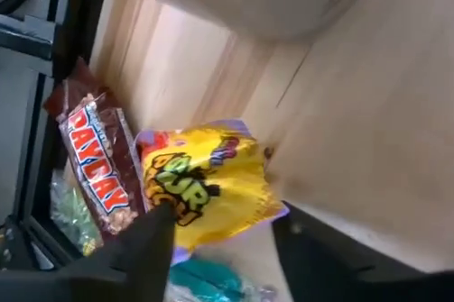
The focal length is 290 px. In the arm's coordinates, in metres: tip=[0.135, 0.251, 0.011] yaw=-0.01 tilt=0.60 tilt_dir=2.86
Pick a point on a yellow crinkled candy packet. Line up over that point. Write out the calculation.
Yellow crinkled candy packet: pixel (203, 184)
Going straight down, the gripper lands at: (227, 215)
Gap right in the image ≈ -0.005 m
Gap up in the image ≈ 0.013 m
Image right, in the arm's axes = (cos(yaw), sin(yaw)) = (cos(-0.01), sin(-0.01)) = (1.000, -0.010)
Image up, in the arm's axes = (-sin(yaw), cos(yaw)) = (0.010, 1.000)
Move = gap right × image right + gap up × image up = -0.005 × (1.000, -0.010) + 0.013 × (0.010, 1.000) = (-0.005, 0.013) m
New position = tip + move = (0.135, 0.251) + (-0.005, 0.013) = (0.130, 0.264) m
Length of the move = √((-0.005)² + 0.013²) = 0.014 m
Lined up before the move (within 0.02 m)? 0.014 < 0.02, so yes
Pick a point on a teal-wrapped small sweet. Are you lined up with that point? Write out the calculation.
Teal-wrapped small sweet: pixel (208, 281)
Going straight down, the gripper lands at: (227, 215)
Gap right in the image ≈ -0.022 m
Gap up in the image ≈ -0.047 m
Image right, in the arm's axes = (cos(yaw), sin(yaw)) = (cos(-0.01), sin(-0.01)) = (1.000, -0.010)
Image up, in the arm's axes = (-sin(yaw), cos(yaw)) = (0.010, 1.000)
Move = gap right × image right + gap up × image up = -0.022 × (1.000, -0.010) + (-0.047) × (0.010, 1.000) = (-0.022, -0.047) m
New position = tip + move = (0.135, 0.251) + (-0.022, -0.047) = (0.113, 0.204) m
Length of the move = √((-0.022)² + (-0.047)²) = 0.052 m
Lined up (within 0.02 m)? 0.052 ≥ 0.02, so no
